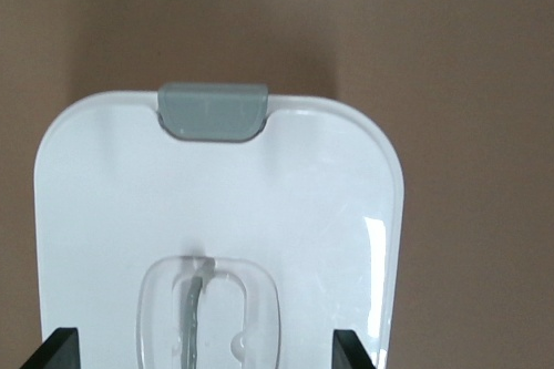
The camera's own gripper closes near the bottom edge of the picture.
1. Give the end-effector-frame move to the lid, all three parts. Report lengths in cm. Leave out the unit. Use signs: + is right and up and forward.
[-0.8, +0.9, +11.4]
